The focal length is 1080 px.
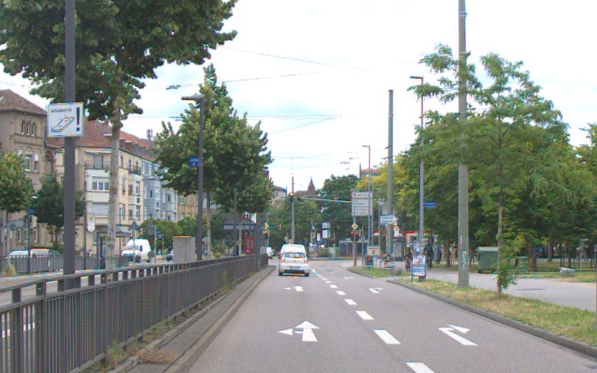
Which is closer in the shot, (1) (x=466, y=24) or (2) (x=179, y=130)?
(2) (x=179, y=130)

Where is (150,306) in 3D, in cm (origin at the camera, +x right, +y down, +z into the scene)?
(-203, 158, 1486)

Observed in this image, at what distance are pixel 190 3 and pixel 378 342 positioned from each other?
21.4ft

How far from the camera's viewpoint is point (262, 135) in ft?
111

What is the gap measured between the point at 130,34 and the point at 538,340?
29.8 feet

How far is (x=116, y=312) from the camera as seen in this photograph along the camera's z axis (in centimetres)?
1183

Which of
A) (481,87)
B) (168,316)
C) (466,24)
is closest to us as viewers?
(168,316)

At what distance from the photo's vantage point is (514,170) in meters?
30.4

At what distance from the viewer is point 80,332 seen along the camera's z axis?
987 centimetres

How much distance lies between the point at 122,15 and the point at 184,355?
163 inches

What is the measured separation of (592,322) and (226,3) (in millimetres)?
9946

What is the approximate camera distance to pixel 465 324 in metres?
21.9

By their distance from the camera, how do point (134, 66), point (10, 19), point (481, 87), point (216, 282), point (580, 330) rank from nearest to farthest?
point (10, 19) < point (134, 66) < point (580, 330) < point (216, 282) < point (481, 87)

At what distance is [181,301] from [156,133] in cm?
1548

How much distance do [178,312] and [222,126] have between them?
15.3 meters

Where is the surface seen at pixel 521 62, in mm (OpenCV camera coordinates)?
(6346, -3358, 30591)

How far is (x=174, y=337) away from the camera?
1597 centimetres

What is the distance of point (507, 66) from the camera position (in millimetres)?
30757

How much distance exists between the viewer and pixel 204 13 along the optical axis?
14.2 meters

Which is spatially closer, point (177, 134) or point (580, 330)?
point (580, 330)

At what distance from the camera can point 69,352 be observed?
930 centimetres

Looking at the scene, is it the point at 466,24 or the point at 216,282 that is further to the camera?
the point at 466,24

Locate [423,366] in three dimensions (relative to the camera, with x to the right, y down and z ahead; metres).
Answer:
(1.64, 2.26, 14.00)
